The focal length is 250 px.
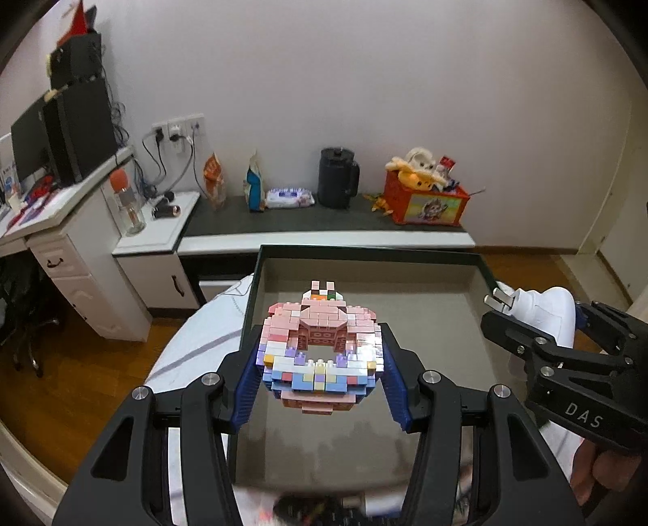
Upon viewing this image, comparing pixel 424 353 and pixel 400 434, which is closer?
pixel 400 434

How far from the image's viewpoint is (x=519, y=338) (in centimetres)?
9.5

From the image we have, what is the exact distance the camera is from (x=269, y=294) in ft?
0.950

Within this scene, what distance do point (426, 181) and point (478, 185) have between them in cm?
59.1

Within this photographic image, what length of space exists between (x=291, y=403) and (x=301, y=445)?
0.442ft

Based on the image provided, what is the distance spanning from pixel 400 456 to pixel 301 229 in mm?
807

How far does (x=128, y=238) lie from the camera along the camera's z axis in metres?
0.772

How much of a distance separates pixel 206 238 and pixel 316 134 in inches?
23.27

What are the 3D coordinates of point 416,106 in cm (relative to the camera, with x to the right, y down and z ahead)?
(41.3, -67.3, 83.4)

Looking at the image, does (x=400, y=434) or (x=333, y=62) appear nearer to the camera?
(x=400, y=434)

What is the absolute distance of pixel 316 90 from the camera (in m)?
0.778

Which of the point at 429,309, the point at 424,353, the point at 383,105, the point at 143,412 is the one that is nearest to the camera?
the point at 143,412

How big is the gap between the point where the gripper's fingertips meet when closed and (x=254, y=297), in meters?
0.124

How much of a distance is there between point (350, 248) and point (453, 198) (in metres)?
0.848

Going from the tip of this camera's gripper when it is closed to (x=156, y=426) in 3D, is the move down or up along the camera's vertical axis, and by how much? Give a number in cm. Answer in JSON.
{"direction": "down", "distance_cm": 1.7}

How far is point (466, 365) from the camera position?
0.749 ft

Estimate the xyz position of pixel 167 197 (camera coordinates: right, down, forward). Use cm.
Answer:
(-65.3, -30.1, 91.7)

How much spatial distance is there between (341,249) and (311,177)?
85.4 centimetres

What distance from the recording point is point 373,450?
171mm

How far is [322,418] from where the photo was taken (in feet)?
0.632

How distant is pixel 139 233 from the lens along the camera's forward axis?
2.588 ft

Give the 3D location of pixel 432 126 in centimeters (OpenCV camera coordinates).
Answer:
(50.9, -62.1, 89.7)

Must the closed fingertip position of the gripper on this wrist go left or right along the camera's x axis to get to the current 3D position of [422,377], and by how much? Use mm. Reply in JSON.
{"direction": "right", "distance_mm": 35}

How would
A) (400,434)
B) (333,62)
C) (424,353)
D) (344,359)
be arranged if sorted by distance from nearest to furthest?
(344,359) < (400,434) < (424,353) < (333,62)

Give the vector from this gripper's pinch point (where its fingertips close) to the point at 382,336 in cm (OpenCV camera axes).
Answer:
(2.8, -0.5, -3.0)

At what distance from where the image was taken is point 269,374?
0.280 ft

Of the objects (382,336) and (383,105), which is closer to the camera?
(382,336)
